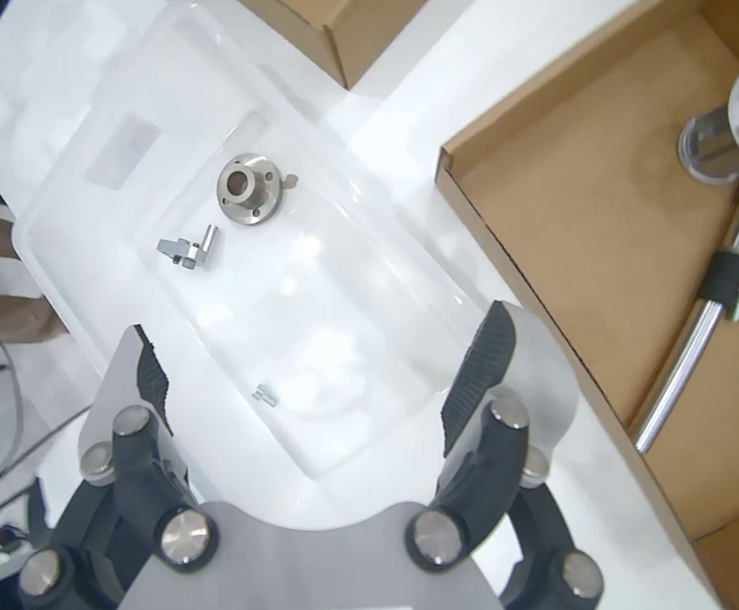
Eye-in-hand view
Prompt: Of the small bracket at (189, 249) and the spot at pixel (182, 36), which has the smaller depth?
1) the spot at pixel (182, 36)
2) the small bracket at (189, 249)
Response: 1)

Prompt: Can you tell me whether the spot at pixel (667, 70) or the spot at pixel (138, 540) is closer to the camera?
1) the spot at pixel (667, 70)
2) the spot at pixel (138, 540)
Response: 2)

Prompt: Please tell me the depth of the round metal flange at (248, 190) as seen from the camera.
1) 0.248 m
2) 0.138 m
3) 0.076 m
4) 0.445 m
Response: 1)

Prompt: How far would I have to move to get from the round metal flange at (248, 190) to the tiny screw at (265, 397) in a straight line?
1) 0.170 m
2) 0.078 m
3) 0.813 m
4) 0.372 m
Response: 1)

